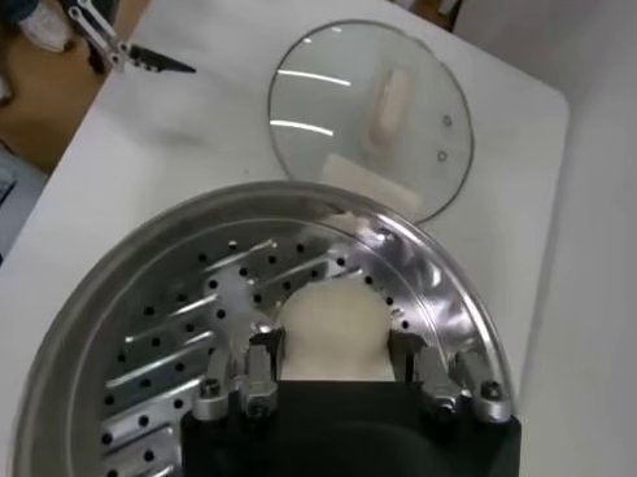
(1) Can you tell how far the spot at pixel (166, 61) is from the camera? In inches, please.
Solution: That's 16.5 inches.
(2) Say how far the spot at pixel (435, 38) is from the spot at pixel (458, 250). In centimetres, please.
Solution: I'd say 31.5 centimetres.
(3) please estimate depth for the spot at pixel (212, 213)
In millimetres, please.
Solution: 281 millimetres or so.
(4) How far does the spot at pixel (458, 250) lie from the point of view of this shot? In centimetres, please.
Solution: I'd say 55.1 centimetres.
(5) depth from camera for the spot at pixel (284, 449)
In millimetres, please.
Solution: Maybe 129 millimetres.
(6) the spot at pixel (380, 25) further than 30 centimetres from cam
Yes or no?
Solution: yes
